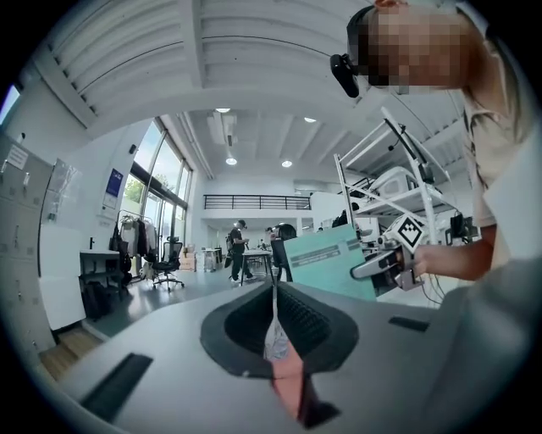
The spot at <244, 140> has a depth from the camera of 204.9 in.
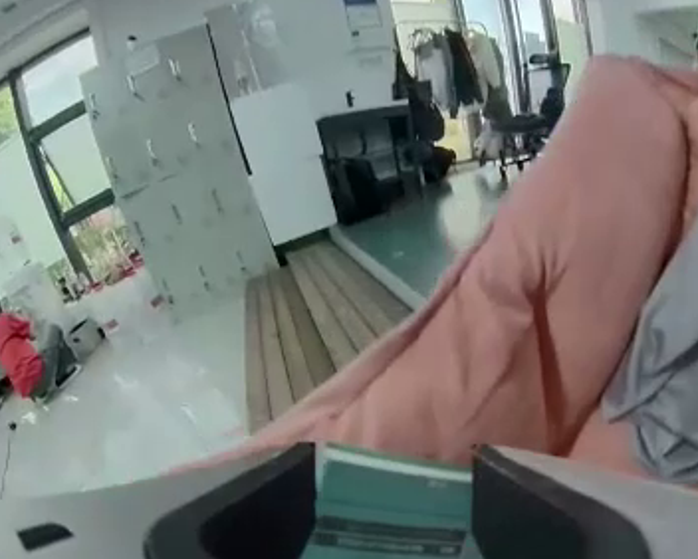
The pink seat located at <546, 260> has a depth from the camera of 9.6 in.
